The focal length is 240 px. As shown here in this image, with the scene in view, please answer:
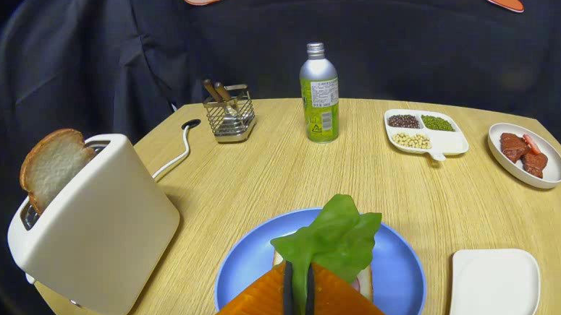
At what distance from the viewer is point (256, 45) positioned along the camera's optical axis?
0.661 m

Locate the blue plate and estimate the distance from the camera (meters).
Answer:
[399, 261], 0.199 meters

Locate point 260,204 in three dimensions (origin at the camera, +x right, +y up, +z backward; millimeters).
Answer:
(-29, -75, -327)

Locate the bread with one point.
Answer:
(365,282)

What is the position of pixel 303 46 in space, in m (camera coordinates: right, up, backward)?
(0.059, 0.367, -0.610)

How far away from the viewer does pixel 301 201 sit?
0.321m

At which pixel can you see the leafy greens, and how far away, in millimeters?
(330, 240), 151 millimeters

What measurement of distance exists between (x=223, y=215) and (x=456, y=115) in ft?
1.888

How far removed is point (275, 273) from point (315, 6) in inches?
26.70

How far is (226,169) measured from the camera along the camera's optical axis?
0.410 metres

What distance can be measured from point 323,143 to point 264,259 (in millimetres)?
279

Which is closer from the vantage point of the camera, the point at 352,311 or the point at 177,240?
the point at 352,311

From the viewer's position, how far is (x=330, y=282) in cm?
10.9

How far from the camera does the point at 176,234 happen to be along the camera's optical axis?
0.963 ft

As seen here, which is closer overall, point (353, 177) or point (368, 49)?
point (353, 177)

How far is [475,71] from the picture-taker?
0.443 m

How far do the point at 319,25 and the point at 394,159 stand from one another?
0.464 m

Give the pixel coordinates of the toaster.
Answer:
(95, 226)

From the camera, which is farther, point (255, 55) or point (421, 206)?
point (255, 55)

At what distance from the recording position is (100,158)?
0.183 metres

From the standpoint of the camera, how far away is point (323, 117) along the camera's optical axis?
40.5cm
